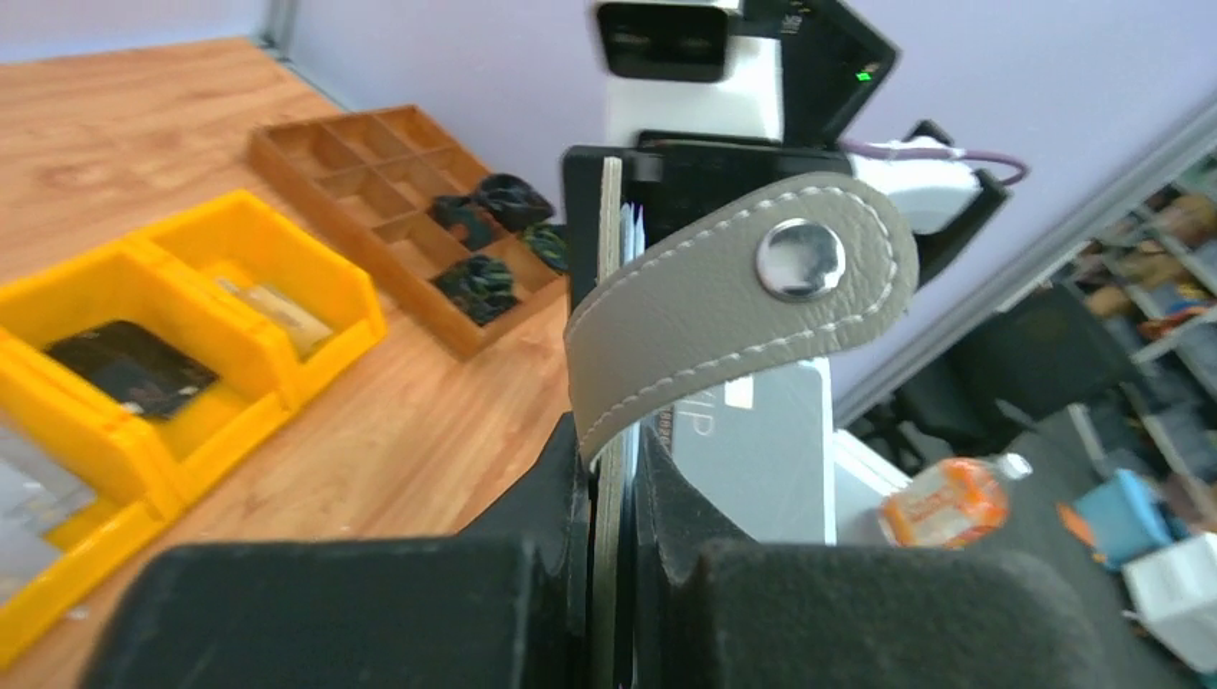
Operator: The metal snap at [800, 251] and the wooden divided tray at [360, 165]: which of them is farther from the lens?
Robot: The wooden divided tray is further.
